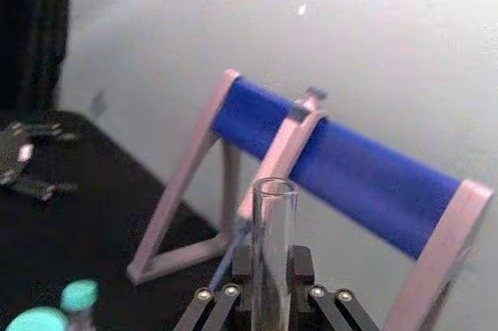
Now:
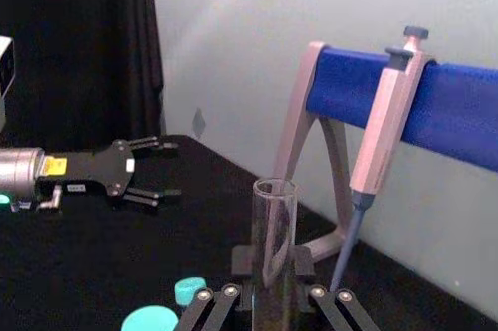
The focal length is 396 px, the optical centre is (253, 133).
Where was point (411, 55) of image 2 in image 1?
[309, 112]
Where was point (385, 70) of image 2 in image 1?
[286, 120]
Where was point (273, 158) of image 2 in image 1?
[169, 156]
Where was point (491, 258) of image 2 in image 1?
[339, 277]
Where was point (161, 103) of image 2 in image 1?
[59, 73]
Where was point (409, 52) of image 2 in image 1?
[307, 110]
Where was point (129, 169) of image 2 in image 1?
[23, 157]
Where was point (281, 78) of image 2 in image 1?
[191, 84]
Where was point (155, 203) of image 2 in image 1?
[48, 196]
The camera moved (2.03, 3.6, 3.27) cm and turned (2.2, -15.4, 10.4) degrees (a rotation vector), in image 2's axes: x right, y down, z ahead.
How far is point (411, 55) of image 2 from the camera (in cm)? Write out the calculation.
In image 1: (309, 112)
Lens distortion: small
With the camera's turn undone = (309, 112) rotated by (-2.2, 15.4, -10.4) degrees = (420, 106)
Shift in y = 106 − 55 = 51 px
Pixels from centre = 106 − 133 = -27 px
Depth = (focal length × move down − pixels from centre × move ahead) / shift = (396 × 3.6 − (-27) × 3.27) / 51 = (1425.6 − (-88.29)) / 51 = 1513.89 / 51 = 29.7 cm
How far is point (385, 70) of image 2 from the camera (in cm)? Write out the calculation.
In image 1: (286, 120)
Lens distortion: small
With the camera's turn undone = (286, 120) rotated by (-2.2, 15.4, -10.4) degrees = (396, 119)
Shift in y = 119 − 70 = 49 px
Pixels from centre = 119 − 133 = -14 px
Depth = (focal length × move down − pixels from centre × move ahead) / shift = (396 × 3.6 − (-14) × 3.27) / 49 = (1425.6 − (-45.78)) / 49 = 1471.38 / 49 = 30.0 cm
